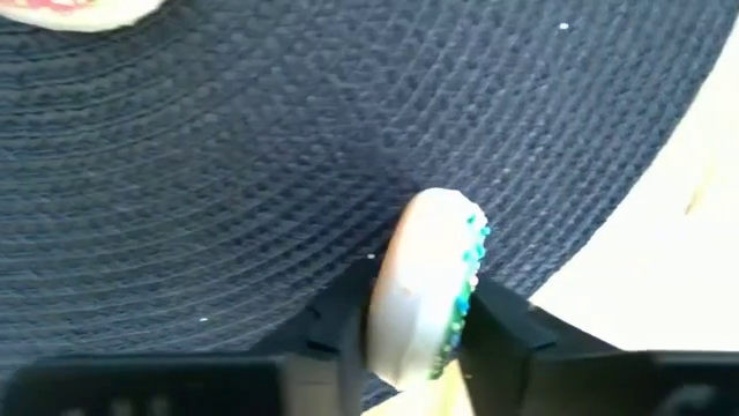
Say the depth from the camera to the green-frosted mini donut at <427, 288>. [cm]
About 8.1 cm
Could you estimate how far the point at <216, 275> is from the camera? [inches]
About 4.0 in
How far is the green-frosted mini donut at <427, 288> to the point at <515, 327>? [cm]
About 2.1 cm
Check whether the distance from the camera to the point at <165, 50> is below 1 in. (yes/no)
No
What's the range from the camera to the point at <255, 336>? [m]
About 0.109 m
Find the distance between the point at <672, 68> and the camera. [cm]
About 10.6 cm
